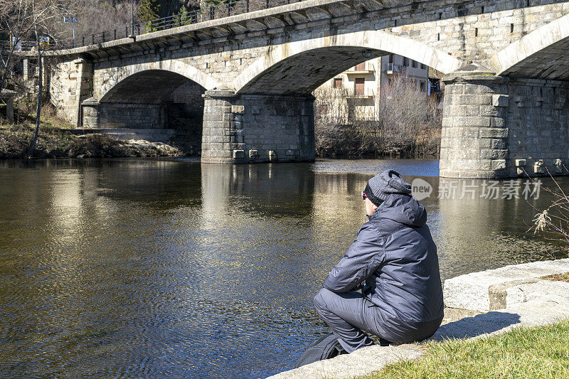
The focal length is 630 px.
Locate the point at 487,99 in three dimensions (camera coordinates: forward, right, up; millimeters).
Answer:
(18359, 5907, 2607)

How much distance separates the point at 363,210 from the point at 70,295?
7373 millimetres

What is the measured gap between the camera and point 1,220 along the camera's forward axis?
10.7 meters

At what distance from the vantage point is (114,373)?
4.27m

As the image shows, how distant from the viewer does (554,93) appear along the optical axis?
2036 cm

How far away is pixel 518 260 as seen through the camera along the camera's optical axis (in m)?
7.93

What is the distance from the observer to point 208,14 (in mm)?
28016

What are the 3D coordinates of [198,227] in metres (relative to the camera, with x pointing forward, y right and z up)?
(10.42, -1.43, -0.62)

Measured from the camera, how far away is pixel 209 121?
27781mm

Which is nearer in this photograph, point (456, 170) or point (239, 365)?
point (239, 365)

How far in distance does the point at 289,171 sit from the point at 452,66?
296 inches

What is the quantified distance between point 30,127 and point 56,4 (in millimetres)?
6586

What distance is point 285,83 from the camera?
28266mm

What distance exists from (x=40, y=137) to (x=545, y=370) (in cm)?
3167

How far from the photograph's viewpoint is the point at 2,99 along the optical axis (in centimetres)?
3422

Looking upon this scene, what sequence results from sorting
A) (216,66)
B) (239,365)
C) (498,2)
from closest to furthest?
(239,365) < (498,2) < (216,66)

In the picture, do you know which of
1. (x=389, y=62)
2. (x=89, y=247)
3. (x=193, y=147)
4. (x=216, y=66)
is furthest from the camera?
(x=389, y=62)

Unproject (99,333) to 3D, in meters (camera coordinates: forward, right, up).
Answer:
(5.07, -1.49, -1.15)

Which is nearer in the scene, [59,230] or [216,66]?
[59,230]

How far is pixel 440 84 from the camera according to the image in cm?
6412

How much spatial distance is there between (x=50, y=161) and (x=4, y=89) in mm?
7952

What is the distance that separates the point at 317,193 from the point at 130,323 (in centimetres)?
1099

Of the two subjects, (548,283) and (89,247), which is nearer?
(548,283)
